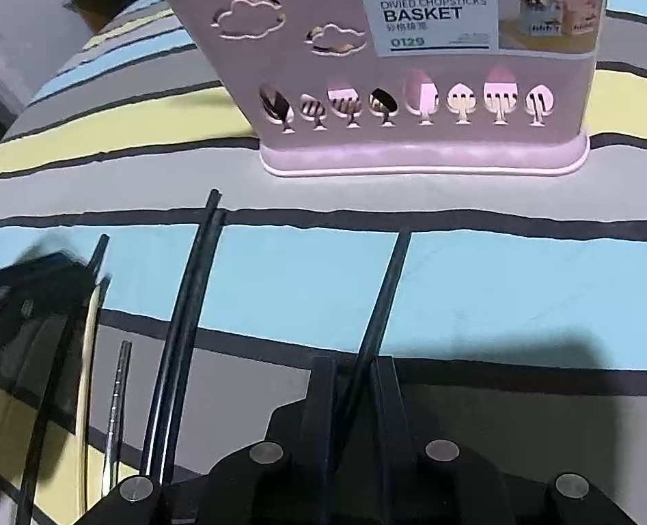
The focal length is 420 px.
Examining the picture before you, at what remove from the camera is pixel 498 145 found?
143mm

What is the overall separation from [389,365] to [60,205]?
9.11 inches

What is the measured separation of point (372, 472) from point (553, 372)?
59mm

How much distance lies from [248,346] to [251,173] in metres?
0.081

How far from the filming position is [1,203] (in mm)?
276

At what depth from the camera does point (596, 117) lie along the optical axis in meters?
0.143

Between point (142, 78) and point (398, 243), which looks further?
point (142, 78)

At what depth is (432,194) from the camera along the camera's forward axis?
5.78 inches

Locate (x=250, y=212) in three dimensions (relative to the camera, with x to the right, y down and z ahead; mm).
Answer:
(-30, -20, 169)

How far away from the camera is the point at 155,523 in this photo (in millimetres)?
61

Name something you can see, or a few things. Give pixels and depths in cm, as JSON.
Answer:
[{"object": "black chopstick", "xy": [387, 286], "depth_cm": 13.5}, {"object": "pink chopstick basket", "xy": [421, 81], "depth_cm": 12.6}]

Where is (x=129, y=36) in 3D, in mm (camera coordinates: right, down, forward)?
(-206, -234, 359)

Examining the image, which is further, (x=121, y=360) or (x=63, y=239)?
(x=63, y=239)

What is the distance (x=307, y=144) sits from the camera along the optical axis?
0.168 meters

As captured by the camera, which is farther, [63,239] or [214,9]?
[63,239]

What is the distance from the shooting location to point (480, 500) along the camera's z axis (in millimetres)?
61

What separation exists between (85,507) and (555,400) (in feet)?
0.569

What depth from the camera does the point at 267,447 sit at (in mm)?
80
